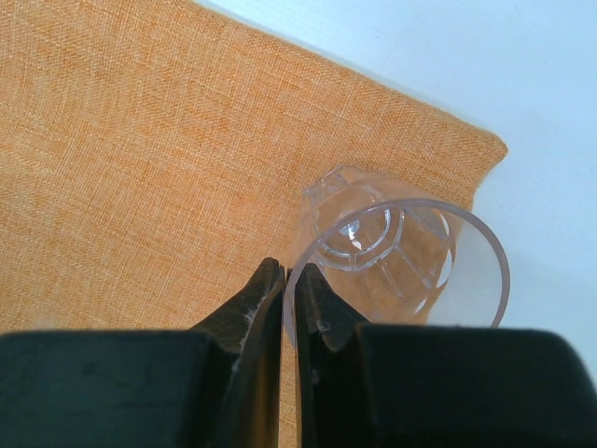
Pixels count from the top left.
**Question:** In this image, is pixel (559, 238) over 50 centimeters away from the camera? Yes or no?
**Answer:** no

**Question:** depth from camera for pixel (200, 286)
Tell me briefly.
**Answer:** That's 23.7 centimeters.

**Question:** How far back from the lens is pixel (581, 186)? Tell me briefly.
**Answer:** It's roughly 25.4 centimeters from the lens.

